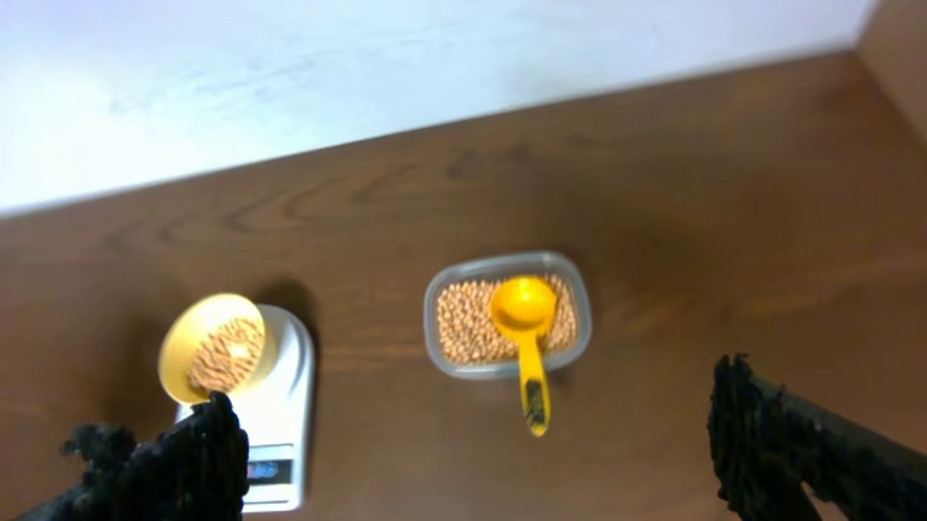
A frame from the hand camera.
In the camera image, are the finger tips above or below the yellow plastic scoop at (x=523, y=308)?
below
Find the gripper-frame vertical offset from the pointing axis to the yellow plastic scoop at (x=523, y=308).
down 0.174 m
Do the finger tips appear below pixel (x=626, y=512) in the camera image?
no
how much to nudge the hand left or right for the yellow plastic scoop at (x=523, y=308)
right 0.063 m
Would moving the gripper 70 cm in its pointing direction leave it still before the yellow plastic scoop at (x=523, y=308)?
no
